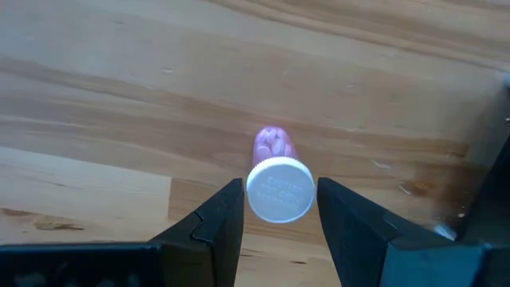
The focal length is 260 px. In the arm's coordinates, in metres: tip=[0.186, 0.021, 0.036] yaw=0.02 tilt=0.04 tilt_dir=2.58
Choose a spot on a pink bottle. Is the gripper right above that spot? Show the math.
Pink bottle: at (278, 182)
Where the gripper would land: (285, 186)
Offset right in the picture ≈ -0.004 m
Offset up in the picture ≈ 0.009 m
Picture right, in the arm's axes = (cos(yaw), sin(yaw)) = (cos(0.02), sin(0.02)) = (1.000, 0.020)
Picture up, in the arm's axes = (-sin(yaw), cos(yaw)) = (-0.020, 1.000)
Move = offset right * picture right + offset up * picture up = -0.004 * (1.000, 0.020) + 0.009 * (-0.020, 1.000) = (-0.004, 0.009) m
New position = tip + move = (0.186, 0.021) + (-0.004, 0.009) = (0.182, 0.030) m
Distance to move = sqrt((-0.004)^2 + 0.009^2) = 0.010 m
Lined up (within 0.02 m)? 0.010 < 0.02, so yes
